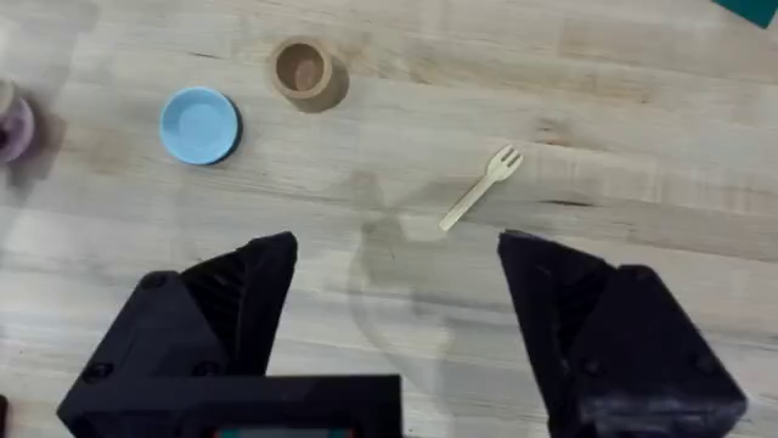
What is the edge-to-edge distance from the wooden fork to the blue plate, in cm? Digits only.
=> 22.3
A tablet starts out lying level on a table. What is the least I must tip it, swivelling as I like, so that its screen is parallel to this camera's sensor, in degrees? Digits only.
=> 2
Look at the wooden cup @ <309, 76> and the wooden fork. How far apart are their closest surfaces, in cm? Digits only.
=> 15.6
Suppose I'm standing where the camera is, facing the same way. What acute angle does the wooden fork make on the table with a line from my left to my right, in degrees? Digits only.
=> 44
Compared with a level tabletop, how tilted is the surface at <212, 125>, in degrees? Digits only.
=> 1
